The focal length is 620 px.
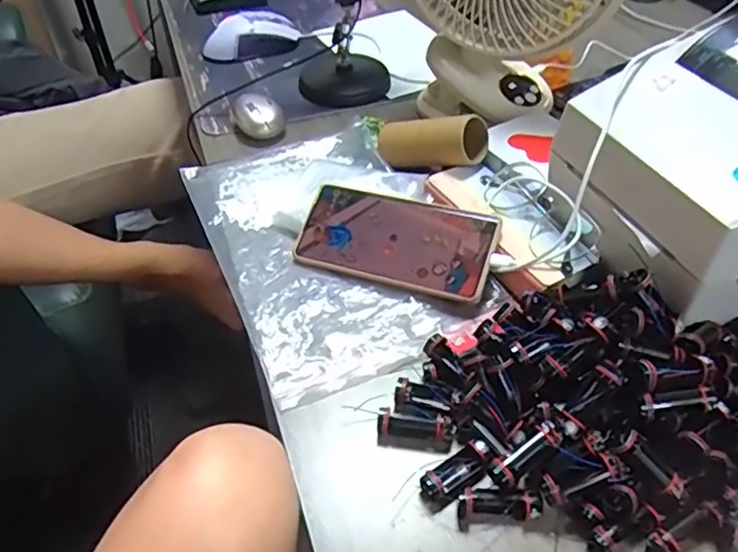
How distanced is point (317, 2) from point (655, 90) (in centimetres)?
64.9

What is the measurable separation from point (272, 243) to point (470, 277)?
7.04 inches

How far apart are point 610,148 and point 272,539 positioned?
338 millimetres

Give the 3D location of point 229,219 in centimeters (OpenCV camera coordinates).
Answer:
(-12.9, -5.2, 57.3)

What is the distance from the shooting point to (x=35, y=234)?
77.2 centimetres

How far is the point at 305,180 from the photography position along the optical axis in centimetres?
57.1

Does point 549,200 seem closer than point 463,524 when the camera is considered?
No

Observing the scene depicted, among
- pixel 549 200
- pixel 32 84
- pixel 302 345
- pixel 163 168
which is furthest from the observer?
pixel 32 84

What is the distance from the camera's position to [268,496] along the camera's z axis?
0.34m

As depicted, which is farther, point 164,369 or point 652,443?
point 164,369

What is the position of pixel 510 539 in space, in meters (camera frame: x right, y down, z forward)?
(0.083, 0.155, 0.363)

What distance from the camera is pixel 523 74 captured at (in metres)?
0.64

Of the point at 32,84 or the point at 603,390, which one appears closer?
the point at 603,390

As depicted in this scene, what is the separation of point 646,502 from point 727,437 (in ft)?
0.21

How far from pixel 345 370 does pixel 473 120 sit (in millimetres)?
255

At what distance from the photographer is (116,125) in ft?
3.52

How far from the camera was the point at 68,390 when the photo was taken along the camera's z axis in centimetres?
101.4

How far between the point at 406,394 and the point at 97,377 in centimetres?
82.9

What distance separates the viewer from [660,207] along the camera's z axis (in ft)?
1.37

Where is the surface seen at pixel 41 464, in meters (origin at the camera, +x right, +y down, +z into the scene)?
(-0.555, 0.319, 1.050)

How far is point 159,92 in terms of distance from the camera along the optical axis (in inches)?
41.07

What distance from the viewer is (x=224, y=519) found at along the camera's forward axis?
1.081 feet

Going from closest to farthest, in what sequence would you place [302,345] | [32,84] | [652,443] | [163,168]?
[652,443], [302,345], [163,168], [32,84]
